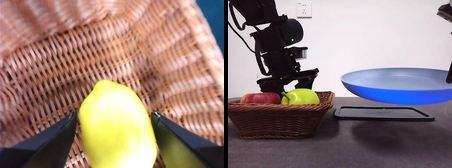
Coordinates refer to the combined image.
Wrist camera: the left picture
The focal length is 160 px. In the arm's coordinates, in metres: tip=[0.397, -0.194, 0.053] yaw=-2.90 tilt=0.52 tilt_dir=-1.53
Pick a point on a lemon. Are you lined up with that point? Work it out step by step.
Lemon: pixel (117, 127)
Where the gripper would land: (114, 116)
Offset right in the image ≈ -0.001 m
Offset up in the image ≈ -0.006 m
Image right, in the arm's axes = (cos(yaw), sin(yaw)) = (cos(-2.90), sin(-2.90)) = (-0.971, -0.239)
Image up, in the arm's axes = (-sin(yaw), cos(yaw)) = (0.239, -0.971)
Move = offset right · image right + offset up · image up = -0.001 · (-0.971, -0.239) + (-0.006) · (0.239, -0.971) = (0.000, 0.006) m
New position = tip + move = (0.397, -0.194) + (0.000, 0.006) = (0.397, -0.188) m
Length of the move = √(0.000² + 0.006²) = 0.006 m
Lined up (within 0.02 m)? 0.006 < 0.02, so yes
